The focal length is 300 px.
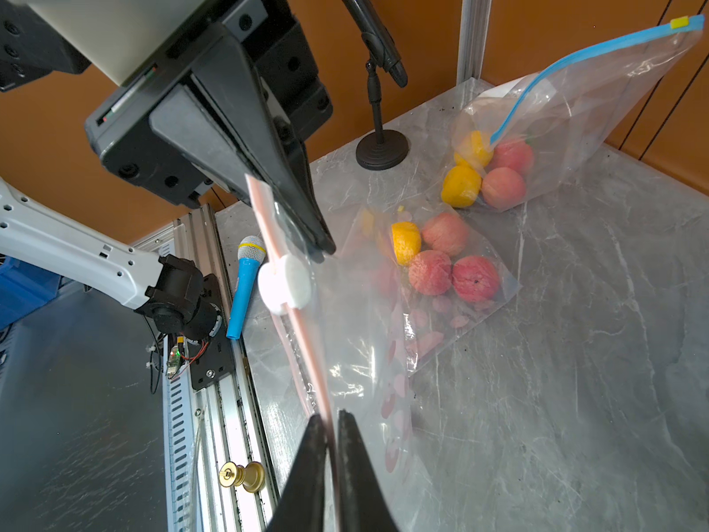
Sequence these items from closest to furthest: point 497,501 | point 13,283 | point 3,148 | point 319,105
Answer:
point 319,105
point 497,501
point 3,148
point 13,283

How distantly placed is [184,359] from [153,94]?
1.535 ft

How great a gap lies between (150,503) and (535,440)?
485 mm

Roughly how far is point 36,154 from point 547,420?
34.45 inches

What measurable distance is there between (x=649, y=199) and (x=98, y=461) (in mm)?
906

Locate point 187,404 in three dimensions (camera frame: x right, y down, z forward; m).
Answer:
(-0.257, 0.198, 0.440)

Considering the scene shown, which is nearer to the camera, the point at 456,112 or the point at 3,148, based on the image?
the point at 3,148

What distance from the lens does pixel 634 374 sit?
0.37 m

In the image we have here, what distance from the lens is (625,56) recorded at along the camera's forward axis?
0.37m

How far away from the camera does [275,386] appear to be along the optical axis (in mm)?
435

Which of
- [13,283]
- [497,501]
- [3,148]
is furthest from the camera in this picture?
[13,283]

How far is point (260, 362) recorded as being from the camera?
0.46 meters

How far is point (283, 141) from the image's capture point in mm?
141

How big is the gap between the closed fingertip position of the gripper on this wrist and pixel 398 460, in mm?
320

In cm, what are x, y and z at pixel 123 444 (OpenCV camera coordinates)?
(-34.7, 24.9, 42.3)

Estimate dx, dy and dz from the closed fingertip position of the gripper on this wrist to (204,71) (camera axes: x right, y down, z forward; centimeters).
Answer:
(-4.8, -11.5, 0.8)

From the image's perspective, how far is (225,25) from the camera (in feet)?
0.38

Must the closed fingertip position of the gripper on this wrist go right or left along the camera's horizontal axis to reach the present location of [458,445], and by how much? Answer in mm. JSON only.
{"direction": "right", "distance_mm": 127}

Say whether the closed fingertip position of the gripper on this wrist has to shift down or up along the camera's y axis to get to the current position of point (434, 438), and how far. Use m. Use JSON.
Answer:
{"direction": "down", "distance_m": 0.143}

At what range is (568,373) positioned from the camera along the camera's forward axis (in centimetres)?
38.4

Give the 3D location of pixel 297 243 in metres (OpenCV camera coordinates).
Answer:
(-0.021, -0.008, 0.105)

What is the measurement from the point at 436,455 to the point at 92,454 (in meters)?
0.50

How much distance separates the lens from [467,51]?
2.408 ft

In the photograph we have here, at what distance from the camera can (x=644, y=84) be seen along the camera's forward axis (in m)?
0.38

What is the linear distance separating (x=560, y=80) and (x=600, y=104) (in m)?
0.06

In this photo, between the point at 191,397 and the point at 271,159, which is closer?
the point at 271,159

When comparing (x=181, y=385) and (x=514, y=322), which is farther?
(x=181, y=385)
